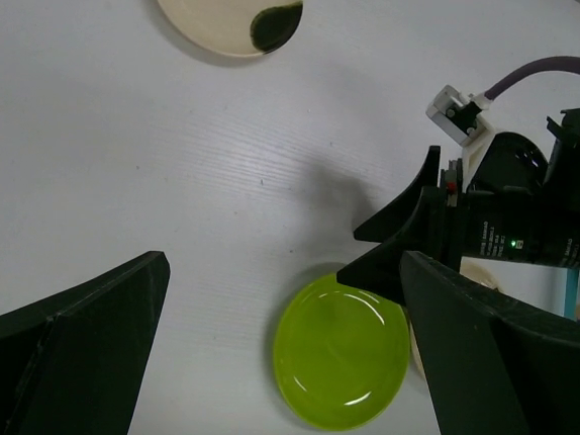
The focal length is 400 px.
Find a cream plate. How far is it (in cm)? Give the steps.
Pixel: (239, 12)
Opposite edges: (165, 12), (301, 12)
Size in pixels = 301 - 165 = 136 px
Physical size ≈ 13.6 cm
Distance = focal length * physical size / size in pixels = 400 * 13.6 / 136 = 40.0 cm
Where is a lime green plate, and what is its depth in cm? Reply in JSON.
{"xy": [341, 349], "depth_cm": 39.3}
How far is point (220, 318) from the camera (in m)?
0.356
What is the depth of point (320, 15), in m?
0.429
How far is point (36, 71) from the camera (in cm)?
31.9
